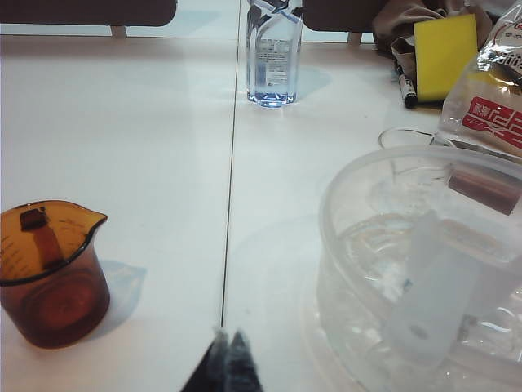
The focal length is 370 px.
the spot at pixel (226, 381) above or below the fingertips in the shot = below
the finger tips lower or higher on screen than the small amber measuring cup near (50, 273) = lower
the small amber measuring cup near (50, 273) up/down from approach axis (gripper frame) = down: 0.037 m
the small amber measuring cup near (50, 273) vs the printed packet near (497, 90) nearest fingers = small amber measuring cup
